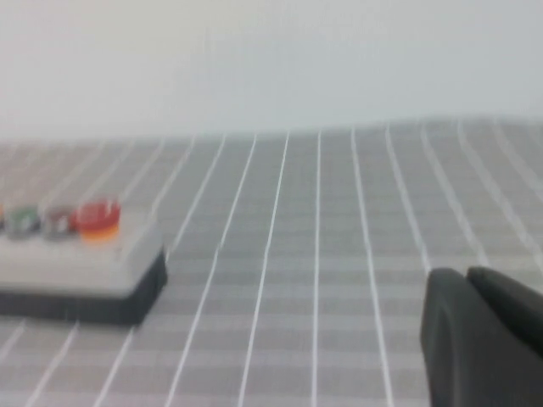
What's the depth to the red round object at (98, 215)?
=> 40 cm
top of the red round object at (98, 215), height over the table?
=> 9 cm
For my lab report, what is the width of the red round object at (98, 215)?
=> 3 cm
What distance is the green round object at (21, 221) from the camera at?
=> 41 cm
